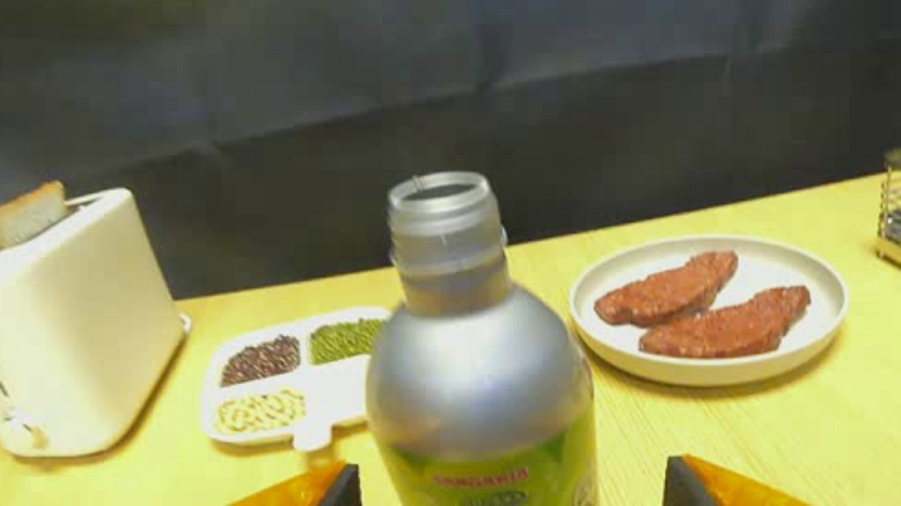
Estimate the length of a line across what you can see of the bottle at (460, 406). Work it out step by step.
Actual size ≈ 5.5 cm
Opposite edges: (368, 411), (593, 400)
Apparent size = √((593 - 368)² + (411 - 400)²) = 225 px
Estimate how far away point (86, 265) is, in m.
0.33
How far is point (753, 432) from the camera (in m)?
0.29
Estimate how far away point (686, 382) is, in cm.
33.3
